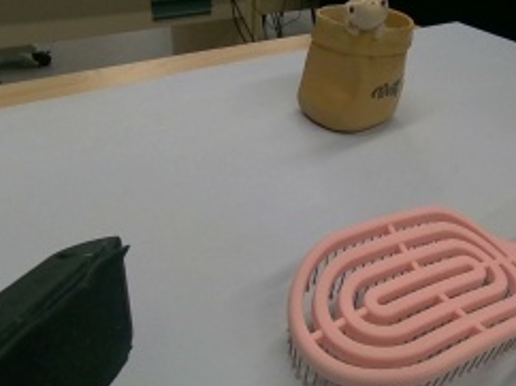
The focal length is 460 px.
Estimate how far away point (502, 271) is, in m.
0.206
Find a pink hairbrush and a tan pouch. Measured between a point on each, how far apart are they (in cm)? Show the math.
Pink hairbrush: pixel (418, 295), depth ≈ 18.6 cm
Tan pouch: pixel (350, 86), depth ≈ 33.5 cm
Offset in the image plane ≈ 12.9 cm
Depth offset = 33.5 - 18.6 = 14.9 cm
Distance = sqrt(offset in the image plane^2 + depth offset^2) = sqrt(12.9^2 + 14.9^2) = 19.7 cm
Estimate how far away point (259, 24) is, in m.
1.698
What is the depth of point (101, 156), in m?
0.301
